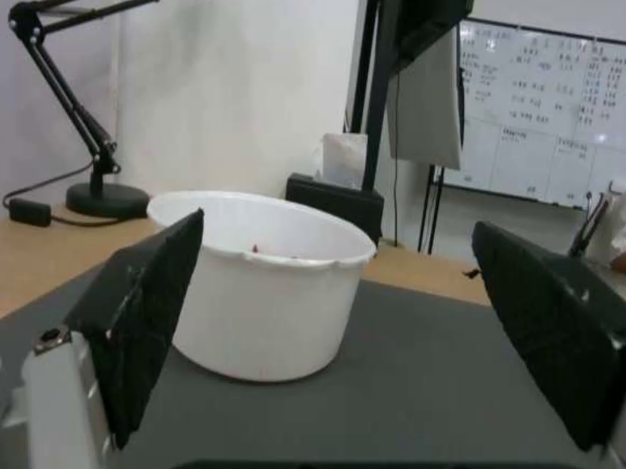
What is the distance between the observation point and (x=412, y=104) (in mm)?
1891

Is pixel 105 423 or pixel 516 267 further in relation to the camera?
pixel 516 267

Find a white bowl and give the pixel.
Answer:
(266, 288)

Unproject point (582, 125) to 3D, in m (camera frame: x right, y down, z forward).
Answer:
(2.082, -0.634, 2.705)

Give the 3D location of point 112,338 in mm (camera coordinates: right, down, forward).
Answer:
(-45, 17, 77)

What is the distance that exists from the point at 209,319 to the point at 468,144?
112.43 inches

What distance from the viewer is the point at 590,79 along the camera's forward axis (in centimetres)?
264.2

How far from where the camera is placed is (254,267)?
0.887ft

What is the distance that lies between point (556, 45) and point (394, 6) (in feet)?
8.021

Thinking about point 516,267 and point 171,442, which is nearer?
point 516,267

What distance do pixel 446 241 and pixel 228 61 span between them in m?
2.613

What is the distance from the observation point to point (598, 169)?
2.779 metres

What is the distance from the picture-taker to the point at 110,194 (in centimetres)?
67.3

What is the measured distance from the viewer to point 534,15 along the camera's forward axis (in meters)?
2.633

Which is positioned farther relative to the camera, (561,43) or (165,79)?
(561,43)

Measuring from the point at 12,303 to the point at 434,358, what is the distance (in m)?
0.444

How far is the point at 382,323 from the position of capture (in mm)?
455

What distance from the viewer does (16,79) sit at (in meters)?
0.781
